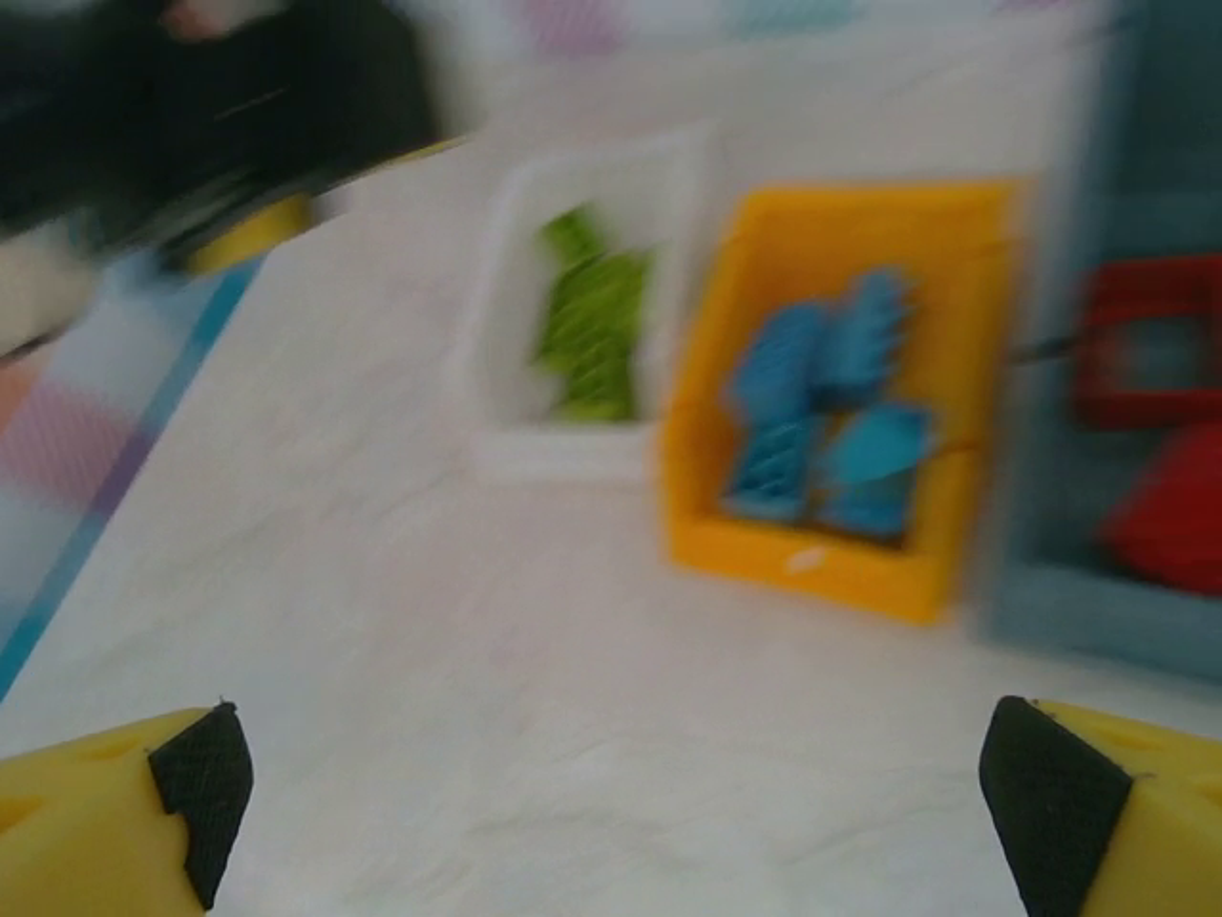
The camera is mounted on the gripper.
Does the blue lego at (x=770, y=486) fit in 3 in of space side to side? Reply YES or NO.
YES
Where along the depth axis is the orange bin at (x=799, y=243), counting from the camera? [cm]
~37 cm
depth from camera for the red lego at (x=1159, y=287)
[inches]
~13 in
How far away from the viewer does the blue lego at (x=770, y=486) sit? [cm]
~33 cm
